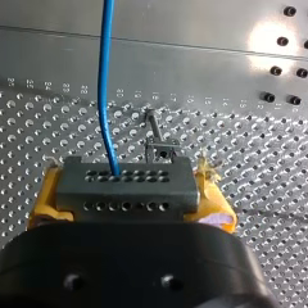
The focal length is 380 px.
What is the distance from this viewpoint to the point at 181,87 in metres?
0.433

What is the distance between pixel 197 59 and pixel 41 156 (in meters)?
0.209

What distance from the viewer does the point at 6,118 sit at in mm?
428

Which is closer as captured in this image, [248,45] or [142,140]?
[248,45]

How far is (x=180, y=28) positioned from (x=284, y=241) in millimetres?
307

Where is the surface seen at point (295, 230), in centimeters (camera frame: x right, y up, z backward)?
(18.3, -9.9, -51.4)

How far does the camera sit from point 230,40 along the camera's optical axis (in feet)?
1.376

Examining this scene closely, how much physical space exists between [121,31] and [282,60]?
7.03 inches

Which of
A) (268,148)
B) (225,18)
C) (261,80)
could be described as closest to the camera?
(225,18)

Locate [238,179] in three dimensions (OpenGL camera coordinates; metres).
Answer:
(0.103, -0.031, -0.480)

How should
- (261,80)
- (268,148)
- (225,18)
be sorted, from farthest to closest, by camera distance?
(268,148), (261,80), (225,18)

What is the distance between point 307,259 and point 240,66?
282 millimetres

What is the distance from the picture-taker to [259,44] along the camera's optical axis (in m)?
0.424

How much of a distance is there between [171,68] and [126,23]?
68 millimetres

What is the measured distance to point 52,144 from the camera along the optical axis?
44.4 centimetres

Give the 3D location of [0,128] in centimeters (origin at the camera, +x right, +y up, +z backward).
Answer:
(-17.7, 2.9, -43.3)

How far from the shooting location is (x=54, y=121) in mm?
434

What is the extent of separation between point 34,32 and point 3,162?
0.511ft

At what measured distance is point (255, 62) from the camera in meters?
0.430

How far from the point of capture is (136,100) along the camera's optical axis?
1.425 feet

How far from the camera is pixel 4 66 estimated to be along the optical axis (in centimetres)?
40.7

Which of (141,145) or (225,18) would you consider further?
(141,145)
